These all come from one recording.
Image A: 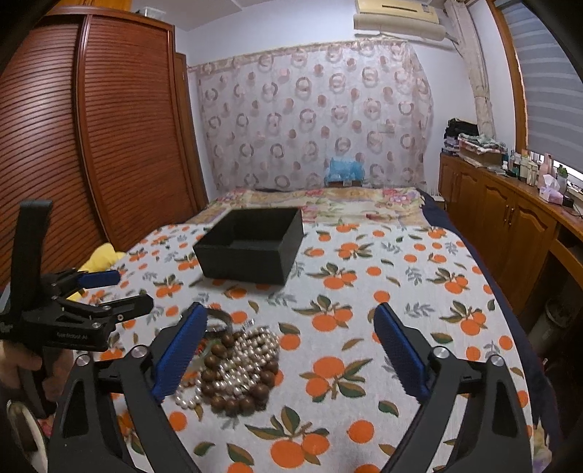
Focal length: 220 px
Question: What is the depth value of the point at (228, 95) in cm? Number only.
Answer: 183.8

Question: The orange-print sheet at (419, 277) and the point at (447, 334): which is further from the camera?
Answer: orange-print sheet at (419, 277)

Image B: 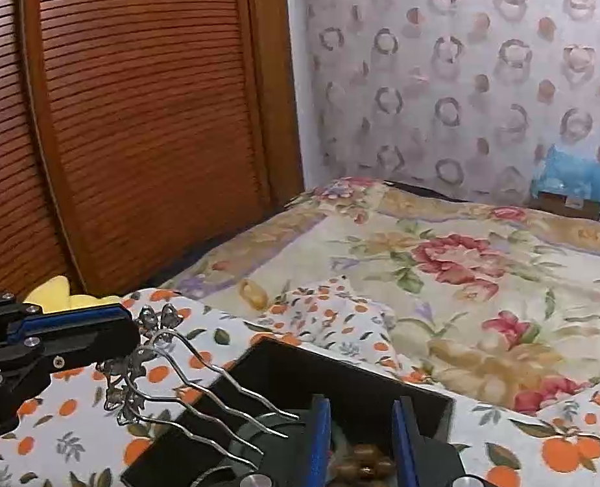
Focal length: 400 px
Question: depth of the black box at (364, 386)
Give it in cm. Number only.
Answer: 20.8

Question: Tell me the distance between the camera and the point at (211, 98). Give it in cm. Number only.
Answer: 113.8

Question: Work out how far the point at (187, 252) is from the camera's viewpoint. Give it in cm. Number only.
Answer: 110.1

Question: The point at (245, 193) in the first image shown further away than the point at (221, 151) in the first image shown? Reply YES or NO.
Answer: NO

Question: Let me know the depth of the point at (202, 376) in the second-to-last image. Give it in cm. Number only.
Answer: 16.5

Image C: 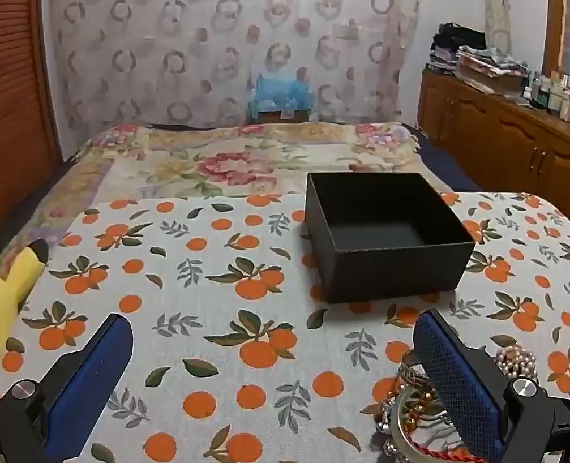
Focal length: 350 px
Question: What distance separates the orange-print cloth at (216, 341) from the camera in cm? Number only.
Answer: 24.9

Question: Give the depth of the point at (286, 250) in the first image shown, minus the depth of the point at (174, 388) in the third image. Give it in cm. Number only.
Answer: 7.7

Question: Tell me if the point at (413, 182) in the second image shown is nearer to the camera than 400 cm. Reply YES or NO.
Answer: YES

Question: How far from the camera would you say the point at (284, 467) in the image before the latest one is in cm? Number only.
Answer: 8.4

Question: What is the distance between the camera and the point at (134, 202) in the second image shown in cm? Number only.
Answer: 98.3

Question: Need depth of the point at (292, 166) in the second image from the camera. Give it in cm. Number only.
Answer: 227.0

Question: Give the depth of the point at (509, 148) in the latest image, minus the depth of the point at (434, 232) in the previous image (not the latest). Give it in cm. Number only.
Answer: 26.8

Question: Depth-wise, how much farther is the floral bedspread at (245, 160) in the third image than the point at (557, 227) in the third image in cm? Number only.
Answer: 83.5

